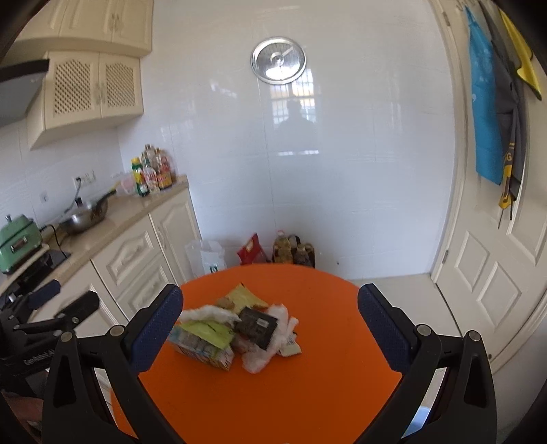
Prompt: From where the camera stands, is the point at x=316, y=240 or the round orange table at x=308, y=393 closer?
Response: the round orange table at x=308, y=393

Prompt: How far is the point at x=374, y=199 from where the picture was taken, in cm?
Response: 115.8 cm

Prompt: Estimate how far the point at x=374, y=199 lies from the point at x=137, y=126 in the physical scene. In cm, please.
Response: 166.1 cm

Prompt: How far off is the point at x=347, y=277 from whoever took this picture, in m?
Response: 1.444 m

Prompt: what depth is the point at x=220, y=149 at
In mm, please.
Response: 1175 mm

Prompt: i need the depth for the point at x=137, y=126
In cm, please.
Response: 116.0 cm

